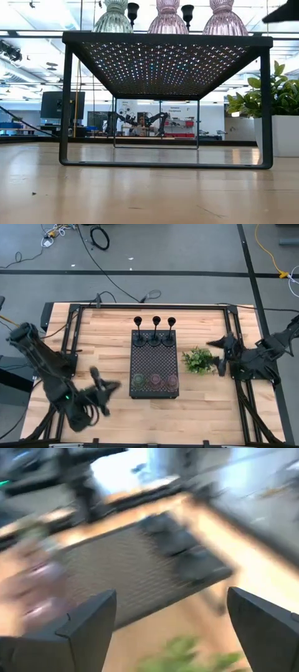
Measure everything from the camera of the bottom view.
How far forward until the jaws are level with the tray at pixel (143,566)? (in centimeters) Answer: approx. 21.5 centimetres
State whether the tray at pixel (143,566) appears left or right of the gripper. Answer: left
